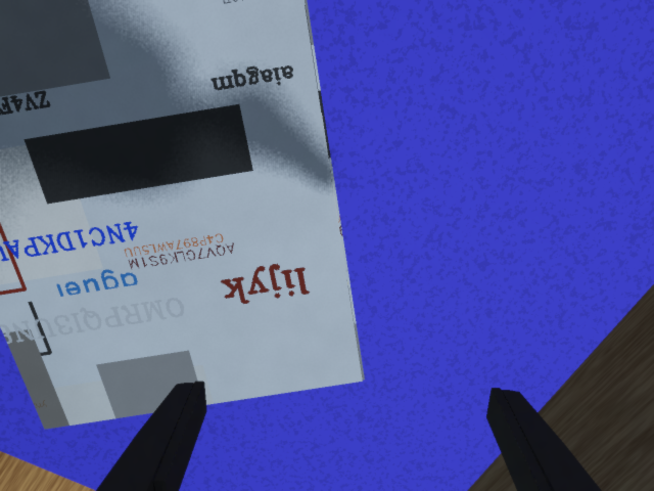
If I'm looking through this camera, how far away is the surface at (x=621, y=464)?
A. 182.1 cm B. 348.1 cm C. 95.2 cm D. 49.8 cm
D
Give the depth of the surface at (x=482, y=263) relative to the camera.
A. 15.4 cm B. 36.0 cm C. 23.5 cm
C
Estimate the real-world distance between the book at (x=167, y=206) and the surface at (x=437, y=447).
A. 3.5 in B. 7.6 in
B
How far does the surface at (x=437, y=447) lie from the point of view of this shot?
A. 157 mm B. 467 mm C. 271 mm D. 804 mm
C
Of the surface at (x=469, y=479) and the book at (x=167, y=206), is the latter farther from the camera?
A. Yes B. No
B
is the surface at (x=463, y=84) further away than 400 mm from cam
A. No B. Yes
A
